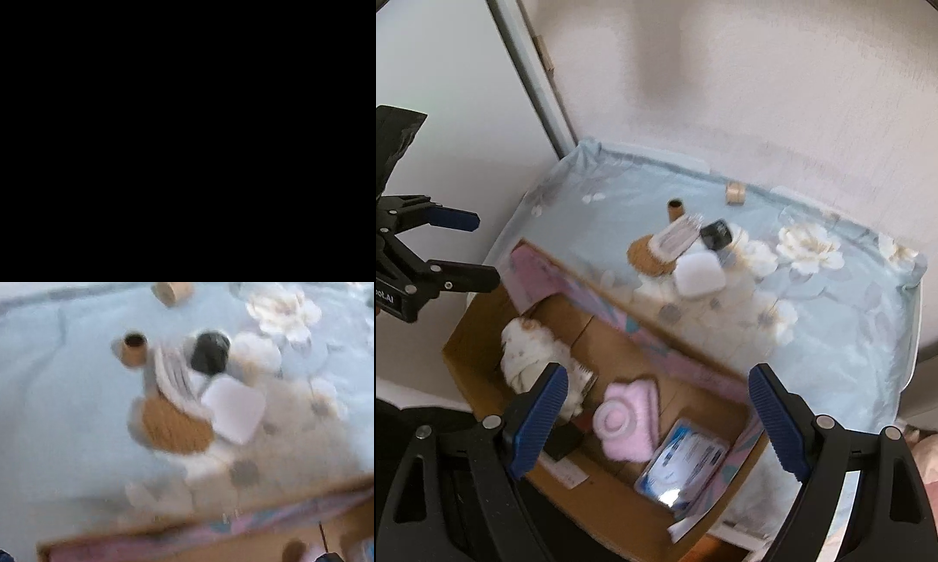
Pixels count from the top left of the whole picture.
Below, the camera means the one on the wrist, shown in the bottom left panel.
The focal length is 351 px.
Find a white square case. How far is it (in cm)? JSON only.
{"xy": [234, 407], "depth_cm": 32.8}
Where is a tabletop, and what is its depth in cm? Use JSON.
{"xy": [28, 447], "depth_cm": 32.2}
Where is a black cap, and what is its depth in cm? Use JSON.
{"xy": [210, 350], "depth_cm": 32.2}
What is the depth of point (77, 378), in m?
0.337
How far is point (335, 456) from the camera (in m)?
0.319
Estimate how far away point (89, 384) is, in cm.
33.6
